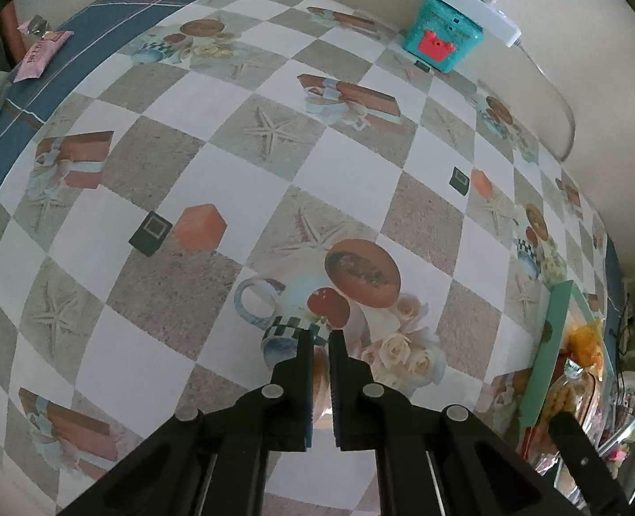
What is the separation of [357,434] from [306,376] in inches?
1.15

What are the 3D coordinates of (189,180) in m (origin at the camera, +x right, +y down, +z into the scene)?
(-0.081, -0.050, 0.155)

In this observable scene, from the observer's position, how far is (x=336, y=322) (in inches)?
6.17

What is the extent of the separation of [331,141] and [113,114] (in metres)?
0.180

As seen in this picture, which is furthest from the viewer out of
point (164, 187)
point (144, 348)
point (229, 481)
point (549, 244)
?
point (549, 244)

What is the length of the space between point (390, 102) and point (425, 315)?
0.189 meters

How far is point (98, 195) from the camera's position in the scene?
136mm

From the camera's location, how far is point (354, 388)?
0.084 meters

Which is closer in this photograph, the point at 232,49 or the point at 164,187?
the point at 164,187

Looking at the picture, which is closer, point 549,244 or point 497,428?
point 497,428

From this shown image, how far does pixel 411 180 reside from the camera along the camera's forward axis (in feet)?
0.651

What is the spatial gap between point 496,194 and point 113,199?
32.5cm

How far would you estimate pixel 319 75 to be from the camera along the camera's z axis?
8.09 inches

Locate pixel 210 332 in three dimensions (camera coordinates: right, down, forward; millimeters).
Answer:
(-59, 41, 138)

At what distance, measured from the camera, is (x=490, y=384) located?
0.175 meters

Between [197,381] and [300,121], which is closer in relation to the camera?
[197,381]

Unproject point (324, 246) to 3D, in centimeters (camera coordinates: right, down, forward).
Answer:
(0.4, -0.7, 16.7)

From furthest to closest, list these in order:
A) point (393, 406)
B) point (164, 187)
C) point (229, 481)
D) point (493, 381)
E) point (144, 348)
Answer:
point (493, 381) → point (164, 187) → point (144, 348) → point (393, 406) → point (229, 481)

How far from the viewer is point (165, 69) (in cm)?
17.0

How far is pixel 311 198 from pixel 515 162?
0.276m

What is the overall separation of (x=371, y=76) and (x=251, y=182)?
174 millimetres

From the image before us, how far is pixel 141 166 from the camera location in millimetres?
148

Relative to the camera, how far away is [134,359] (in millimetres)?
121
